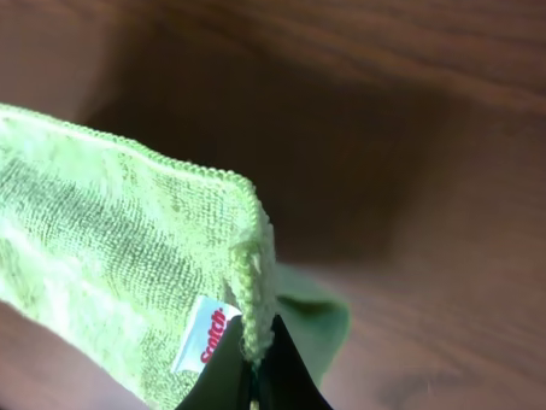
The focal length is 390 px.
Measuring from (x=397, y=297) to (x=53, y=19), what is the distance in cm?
39.3

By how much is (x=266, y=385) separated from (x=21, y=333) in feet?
1.290

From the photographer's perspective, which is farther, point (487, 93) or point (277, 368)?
point (487, 93)

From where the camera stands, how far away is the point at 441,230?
0.279 metres

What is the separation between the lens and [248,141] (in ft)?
1.025

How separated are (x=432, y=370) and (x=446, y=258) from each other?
3.10 inches

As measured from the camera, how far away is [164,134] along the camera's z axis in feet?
1.081

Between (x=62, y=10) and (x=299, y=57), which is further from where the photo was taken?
(x=62, y=10)

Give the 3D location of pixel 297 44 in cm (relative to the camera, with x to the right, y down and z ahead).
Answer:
(1.9, -12.6, 30.6)

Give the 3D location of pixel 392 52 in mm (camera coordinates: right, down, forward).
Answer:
(87, -112, 290)

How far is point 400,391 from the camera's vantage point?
0.923 feet

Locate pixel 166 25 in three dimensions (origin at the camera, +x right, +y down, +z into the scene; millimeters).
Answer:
(-92, -155, 332)

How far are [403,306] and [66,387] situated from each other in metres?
0.302

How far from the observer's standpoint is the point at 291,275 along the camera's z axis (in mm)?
302

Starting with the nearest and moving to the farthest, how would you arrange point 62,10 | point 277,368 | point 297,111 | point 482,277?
point 277,368 < point 482,277 < point 297,111 < point 62,10

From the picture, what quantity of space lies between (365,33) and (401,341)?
22.7cm

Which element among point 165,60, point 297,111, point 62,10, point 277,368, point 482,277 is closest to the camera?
point 277,368

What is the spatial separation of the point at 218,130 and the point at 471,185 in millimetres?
192

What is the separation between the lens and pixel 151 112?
0.333m

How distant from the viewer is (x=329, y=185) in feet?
0.975

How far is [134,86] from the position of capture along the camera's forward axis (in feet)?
1.108

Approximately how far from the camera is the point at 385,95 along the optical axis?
0.290m

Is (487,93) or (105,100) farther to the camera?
(105,100)
